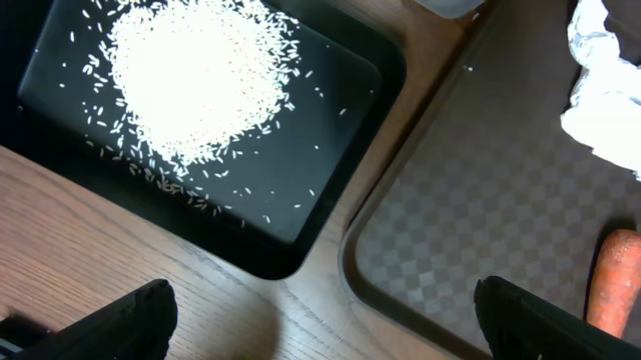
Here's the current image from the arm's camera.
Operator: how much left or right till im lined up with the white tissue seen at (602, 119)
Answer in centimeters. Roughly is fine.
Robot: Right 21 cm
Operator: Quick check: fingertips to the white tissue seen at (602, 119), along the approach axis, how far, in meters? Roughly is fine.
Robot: Approx. 0.17 m
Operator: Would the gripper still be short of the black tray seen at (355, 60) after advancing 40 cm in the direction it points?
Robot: No
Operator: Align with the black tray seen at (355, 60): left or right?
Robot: Right
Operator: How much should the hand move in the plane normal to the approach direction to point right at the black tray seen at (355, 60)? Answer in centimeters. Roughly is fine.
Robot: Right 2 cm, up 5 cm
